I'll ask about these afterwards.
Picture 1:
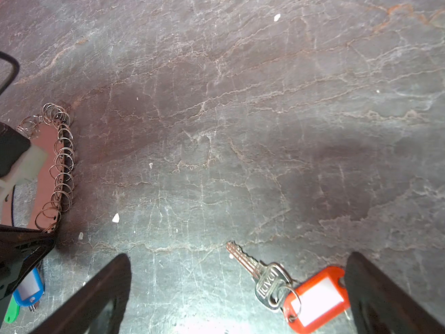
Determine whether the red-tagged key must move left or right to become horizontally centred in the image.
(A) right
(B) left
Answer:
(B) left
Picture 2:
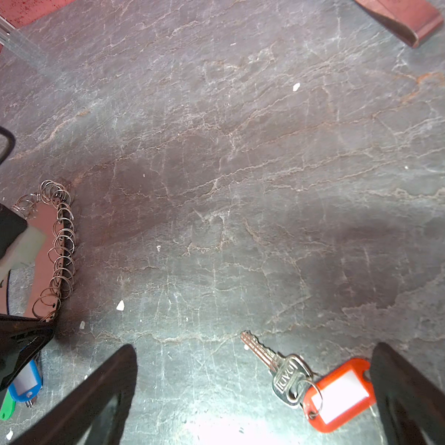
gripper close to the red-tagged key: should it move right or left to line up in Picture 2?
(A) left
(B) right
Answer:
(B) right
